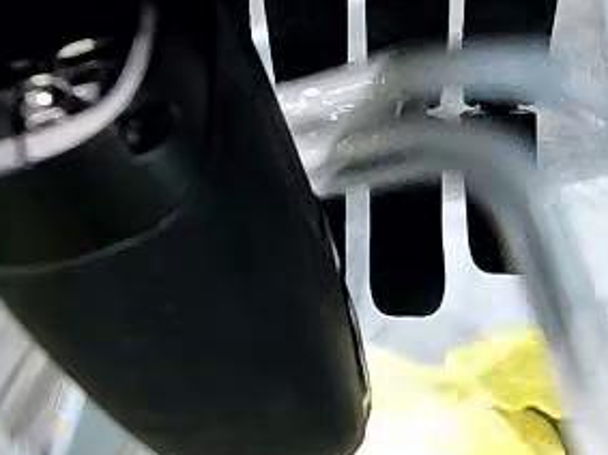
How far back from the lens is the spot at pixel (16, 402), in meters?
0.987 m
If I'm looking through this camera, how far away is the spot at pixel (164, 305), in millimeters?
64 mm
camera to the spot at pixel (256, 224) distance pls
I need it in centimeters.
6.2 cm
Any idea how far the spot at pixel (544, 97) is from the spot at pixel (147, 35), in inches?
3.0 in
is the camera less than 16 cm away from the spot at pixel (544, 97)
yes
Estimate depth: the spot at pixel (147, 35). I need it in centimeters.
5.2 cm
